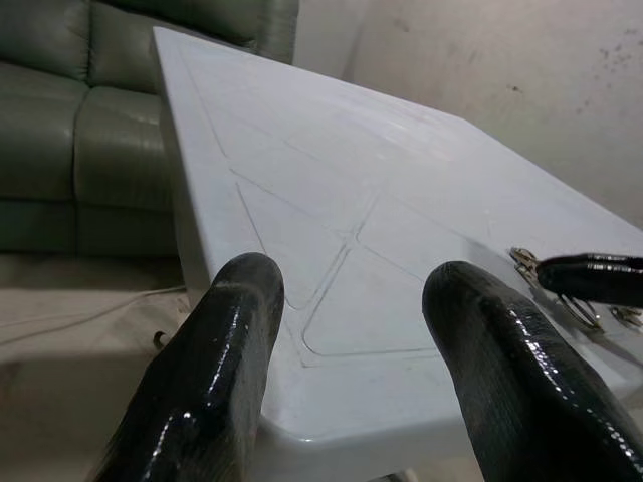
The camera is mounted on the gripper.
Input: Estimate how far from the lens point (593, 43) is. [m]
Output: It's 0.966 meters away.
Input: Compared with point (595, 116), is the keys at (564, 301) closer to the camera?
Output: yes
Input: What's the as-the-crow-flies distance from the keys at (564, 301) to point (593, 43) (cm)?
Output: 95.1 centimeters or so.
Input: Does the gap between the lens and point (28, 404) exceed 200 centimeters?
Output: no
